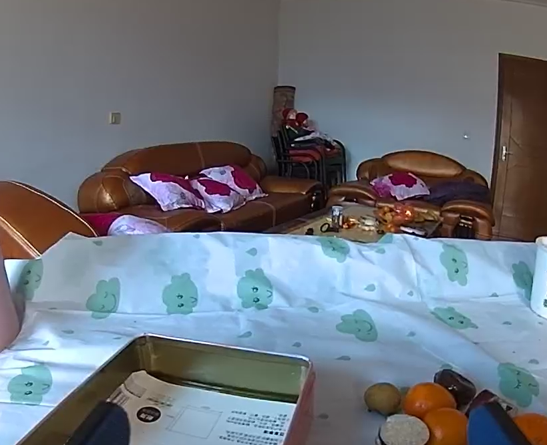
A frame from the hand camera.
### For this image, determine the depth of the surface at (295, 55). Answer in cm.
481.7

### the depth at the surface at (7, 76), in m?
2.052

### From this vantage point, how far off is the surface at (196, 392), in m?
0.309

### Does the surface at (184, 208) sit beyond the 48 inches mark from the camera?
Yes.

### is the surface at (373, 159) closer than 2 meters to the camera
No.

